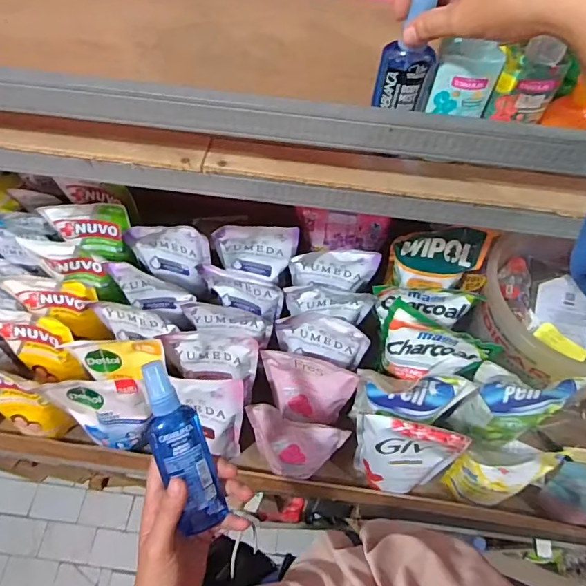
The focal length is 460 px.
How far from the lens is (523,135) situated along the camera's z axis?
347 mm

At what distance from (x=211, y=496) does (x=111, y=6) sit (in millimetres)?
550

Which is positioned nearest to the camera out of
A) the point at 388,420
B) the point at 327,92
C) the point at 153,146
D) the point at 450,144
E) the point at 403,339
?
the point at 450,144

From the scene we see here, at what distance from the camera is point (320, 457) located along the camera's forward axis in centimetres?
63.6

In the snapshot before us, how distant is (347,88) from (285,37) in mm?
100

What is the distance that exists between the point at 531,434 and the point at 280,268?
47.7 centimetres

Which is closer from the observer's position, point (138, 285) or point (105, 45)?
point (105, 45)

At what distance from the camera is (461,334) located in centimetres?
61.0

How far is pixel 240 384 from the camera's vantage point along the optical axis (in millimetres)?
584

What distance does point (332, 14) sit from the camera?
52.8 centimetres

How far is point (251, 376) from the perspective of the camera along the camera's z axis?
67.4 cm

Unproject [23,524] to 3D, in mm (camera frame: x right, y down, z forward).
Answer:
(-775, 666, 1336)

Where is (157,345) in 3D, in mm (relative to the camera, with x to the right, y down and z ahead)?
(-180, 69, 615)

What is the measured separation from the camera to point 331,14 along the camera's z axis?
1.736 ft

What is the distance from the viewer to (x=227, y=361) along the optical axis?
0.650m

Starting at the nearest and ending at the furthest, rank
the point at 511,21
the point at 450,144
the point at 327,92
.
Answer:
the point at 511,21
the point at 450,144
the point at 327,92

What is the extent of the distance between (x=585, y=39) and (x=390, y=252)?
0.490m

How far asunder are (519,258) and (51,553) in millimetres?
1429

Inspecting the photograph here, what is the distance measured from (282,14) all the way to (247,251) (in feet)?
1.102

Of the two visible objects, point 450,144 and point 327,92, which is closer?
point 450,144

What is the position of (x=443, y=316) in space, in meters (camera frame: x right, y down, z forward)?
(0.222, 0.034, 0.687)

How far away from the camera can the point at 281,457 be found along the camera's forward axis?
0.631 meters

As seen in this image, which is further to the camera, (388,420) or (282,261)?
(282,261)
